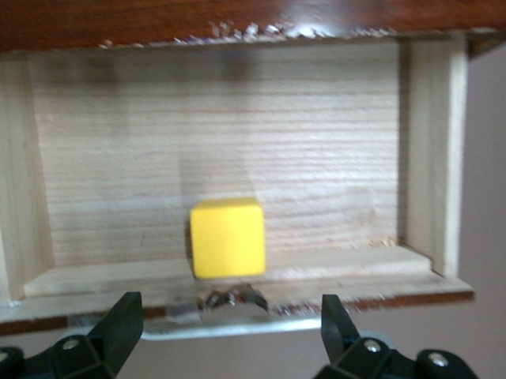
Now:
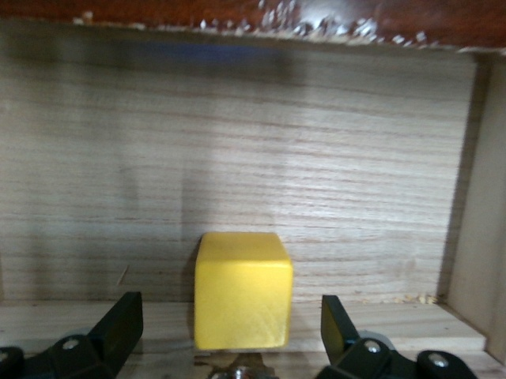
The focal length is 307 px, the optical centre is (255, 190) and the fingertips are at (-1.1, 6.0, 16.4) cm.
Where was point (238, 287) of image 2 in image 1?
[223, 228]
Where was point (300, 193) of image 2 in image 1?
[273, 163]
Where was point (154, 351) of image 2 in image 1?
[169, 284]
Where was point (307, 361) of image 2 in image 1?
[287, 285]
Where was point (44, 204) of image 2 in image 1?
[80, 188]
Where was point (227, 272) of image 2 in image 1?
[213, 217]
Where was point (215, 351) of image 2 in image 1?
[213, 281]
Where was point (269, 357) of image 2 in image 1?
[257, 284]
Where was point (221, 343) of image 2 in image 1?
[214, 272]
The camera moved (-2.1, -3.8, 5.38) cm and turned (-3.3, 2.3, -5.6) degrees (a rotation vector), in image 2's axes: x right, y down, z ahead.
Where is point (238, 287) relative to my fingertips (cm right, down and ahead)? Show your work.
Match in image 1: (223, 228)
Lens distortion: small
With the camera's turn undone = (223, 228) rotated by (3.3, -2.3, 5.6) degrees = (208, 206)
Disparity in y = 206 - 287 = -81 px
Pixels from centre = 206 - 190 = 16 px
Depth = (focal length * move down - pixels from centre * move ahead) / disparity = (307 * (-3.8) - 16 * 5.38) / (-81) = (-1166.6 - 86.08) / (-81) = -1252.68 / (-81) = 15.5 cm
Right of the camera = (x - centre x) * depth / focal length = (238 - 255) * 15.5 / 307 = -0.9 cm
Down from the camera = (y - centre y) * depth / focal length = (287 - 190) * 15.5 / 307 = 4.9 cm
From the fingertips = (right, down, depth) - fingertips = (-0.9, 4.9, 15.5) - (-1.1, 6.0, 16.4) = (0.2, -1.1, -0.9) cm
Between the fingers? maybe
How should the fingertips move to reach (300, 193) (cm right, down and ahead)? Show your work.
Match in image 1: (273, 163)
Lens distortion: small
With the camera's turn undone = (273, 163) rotated by (3.3, -2.3, 5.6) degrees = (264, 146)
Disparity in y = 146 - 193 = -47 px
Pixels from centre = 146 - 190 = -44 px
Depth = (focal length * move down - pixels from centre * move ahead) / disparity = (307 * (-3.8) - (-44) * 5.38) / (-47) = (-1166.6 - (-236.72)) / (-47) = -929.88 / (-47) = 19.8 cm
Right of the camera = (x - centre x) * depth / focal length = (300 - 255) * 19.8 / 307 = 2.9 cm
Down from the camera = (y - centre y) * depth / focal length = (193 - 190) * 19.8 / 307 = 0.2 cm
From the fingertips = (right, down, depth) - fingertips = (2.9, 0.2, 19.8) - (-1.1, 6.0, 16.4) = (4.0, -5.8, 3.4) cm
Between the fingers? no
